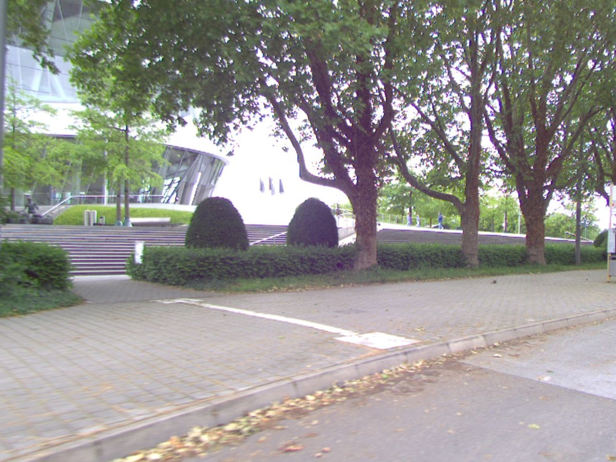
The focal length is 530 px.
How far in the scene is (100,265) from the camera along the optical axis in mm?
21427

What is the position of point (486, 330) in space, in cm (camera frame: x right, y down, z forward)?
(273, 147, 802)

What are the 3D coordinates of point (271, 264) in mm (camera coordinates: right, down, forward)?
(-1118, 1008, 16560)

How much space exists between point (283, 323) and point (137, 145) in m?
28.6

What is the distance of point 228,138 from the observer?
2275 cm

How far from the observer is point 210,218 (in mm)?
16523

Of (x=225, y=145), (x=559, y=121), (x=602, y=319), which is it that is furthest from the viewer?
(x=559, y=121)

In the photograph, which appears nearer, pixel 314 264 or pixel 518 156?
pixel 314 264

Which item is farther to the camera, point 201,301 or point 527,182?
point 527,182

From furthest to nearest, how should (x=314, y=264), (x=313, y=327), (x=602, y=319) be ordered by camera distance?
(x=314, y=264)
(x=602, y=319)
(x=313, y=327)

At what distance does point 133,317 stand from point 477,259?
17.8m

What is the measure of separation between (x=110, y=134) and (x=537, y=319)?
3261 centimetres

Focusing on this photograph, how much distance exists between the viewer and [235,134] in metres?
23.4

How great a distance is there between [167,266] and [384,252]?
859cm

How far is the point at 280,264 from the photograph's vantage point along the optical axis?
1674 centimetres

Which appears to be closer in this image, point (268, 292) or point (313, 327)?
point (313, 327)

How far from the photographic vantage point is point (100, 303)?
35.3 feet

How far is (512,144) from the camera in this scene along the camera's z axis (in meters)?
30.4

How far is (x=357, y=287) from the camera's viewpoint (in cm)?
1471

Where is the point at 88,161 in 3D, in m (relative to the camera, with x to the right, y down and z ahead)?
(-13.16, -3.99, 32.45)

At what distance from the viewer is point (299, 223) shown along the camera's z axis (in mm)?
19429

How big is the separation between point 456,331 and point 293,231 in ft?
39.9

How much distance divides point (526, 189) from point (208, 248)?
20.6 meters
